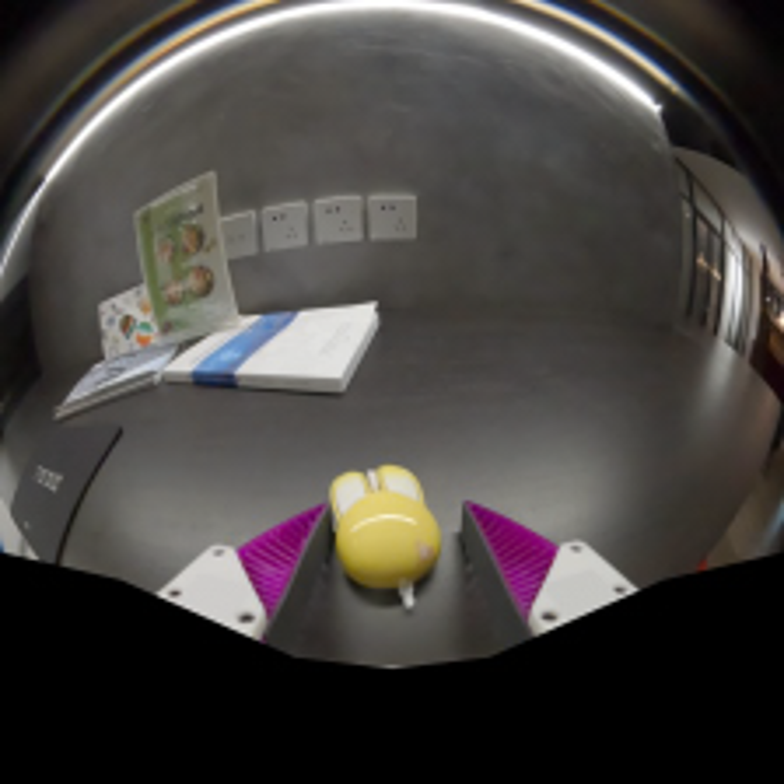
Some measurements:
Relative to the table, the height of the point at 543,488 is 0 mm.
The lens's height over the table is 179 mm.
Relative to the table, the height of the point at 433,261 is 100 mm.
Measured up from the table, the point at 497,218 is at 197 mm.
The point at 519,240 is 157 mm above the table.
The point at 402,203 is 217 mm above the table.
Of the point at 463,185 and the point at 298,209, the point at 298,209 is lower.
